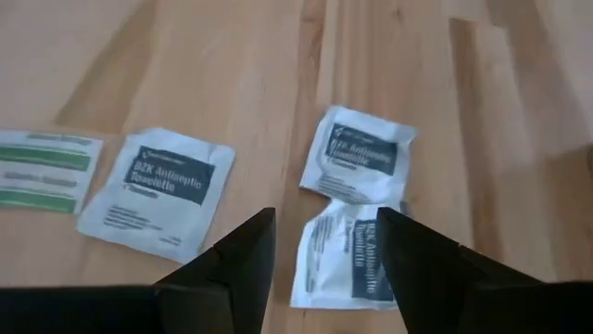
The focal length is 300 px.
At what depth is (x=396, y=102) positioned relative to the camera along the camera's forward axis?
177 millimetres

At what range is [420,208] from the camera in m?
0.153

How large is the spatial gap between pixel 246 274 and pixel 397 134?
0.407 ft

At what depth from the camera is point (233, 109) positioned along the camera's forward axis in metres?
0.159

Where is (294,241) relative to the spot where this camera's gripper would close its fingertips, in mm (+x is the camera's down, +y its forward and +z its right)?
(16, 28, -14)

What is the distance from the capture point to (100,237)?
0.405 feet

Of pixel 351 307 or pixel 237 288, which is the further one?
pixel 351 307

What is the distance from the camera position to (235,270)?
62 millimetres

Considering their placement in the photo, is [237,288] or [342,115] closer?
[237,288]

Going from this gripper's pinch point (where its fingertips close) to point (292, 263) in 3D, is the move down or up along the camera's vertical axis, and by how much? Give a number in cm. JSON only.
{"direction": "down", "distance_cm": 2.5}

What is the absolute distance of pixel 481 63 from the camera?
199 mm

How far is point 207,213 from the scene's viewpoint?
135 mm

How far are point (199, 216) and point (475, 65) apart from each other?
0.641ft

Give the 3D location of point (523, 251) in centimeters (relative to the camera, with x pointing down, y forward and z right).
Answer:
(4.3, 15.2, 11.3)

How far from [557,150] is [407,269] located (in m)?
0.165

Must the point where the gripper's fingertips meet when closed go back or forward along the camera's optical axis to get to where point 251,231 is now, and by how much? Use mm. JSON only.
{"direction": "back", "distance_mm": 26}

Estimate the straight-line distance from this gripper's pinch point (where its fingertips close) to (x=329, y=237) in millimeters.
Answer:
30

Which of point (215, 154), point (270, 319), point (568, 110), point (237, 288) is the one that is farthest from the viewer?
point (568, 110)

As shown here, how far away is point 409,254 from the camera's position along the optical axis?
0.080 m

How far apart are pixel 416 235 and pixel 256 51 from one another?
0.141 m

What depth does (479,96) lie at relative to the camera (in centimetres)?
18.8

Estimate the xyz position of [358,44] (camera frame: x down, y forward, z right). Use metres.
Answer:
(-0.077, 0.190, 0.036)

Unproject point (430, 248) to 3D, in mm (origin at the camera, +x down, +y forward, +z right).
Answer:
(20, 72, 31)

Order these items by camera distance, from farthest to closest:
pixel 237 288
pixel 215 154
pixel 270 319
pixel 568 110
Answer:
pixel 568 110
pixel 215 154
pixel 270 319
pixel 237 288

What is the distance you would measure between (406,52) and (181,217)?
16.6 centimetres

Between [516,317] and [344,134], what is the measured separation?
4.75 inches

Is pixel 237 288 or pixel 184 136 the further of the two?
pixel 184 136
